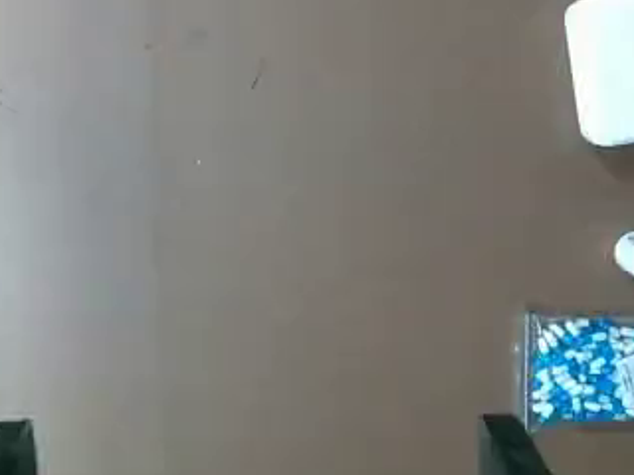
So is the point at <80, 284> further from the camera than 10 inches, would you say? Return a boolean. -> true
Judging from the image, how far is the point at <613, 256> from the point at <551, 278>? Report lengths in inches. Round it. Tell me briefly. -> I'd say 2 inches.
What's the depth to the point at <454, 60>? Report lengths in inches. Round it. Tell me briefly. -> Maybe 22 inches.
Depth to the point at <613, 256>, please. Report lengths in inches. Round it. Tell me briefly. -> That's 23 inches.
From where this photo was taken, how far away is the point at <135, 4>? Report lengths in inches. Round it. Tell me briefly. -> 22 inches from the camera.
